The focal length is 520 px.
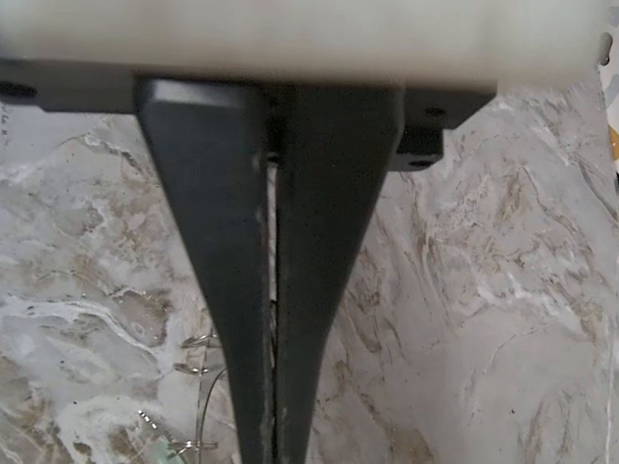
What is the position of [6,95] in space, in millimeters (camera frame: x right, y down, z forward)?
(-51, -21, 98)

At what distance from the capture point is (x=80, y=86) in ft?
0.32

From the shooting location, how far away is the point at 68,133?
13.57 inches

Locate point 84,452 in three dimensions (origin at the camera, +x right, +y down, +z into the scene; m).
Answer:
(-0.117, 0.111, 0.285)

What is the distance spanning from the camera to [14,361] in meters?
0.29

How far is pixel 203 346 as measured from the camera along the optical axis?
1.086 ft

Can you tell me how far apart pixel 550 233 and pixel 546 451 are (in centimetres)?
21.3

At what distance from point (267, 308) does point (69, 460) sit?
238 mm

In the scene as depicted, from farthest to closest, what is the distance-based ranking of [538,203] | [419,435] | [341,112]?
[538,203] > [419,435] > [341,112]

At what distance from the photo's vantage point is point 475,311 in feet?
1.44

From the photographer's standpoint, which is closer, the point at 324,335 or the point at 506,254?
the point at 324,335

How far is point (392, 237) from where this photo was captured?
42.8 centimetres

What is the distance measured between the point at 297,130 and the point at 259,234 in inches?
0.73

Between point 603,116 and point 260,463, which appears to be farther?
point 603,116

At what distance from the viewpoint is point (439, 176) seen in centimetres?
47.8

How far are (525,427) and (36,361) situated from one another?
0.37 m

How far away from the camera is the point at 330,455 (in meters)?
0.34
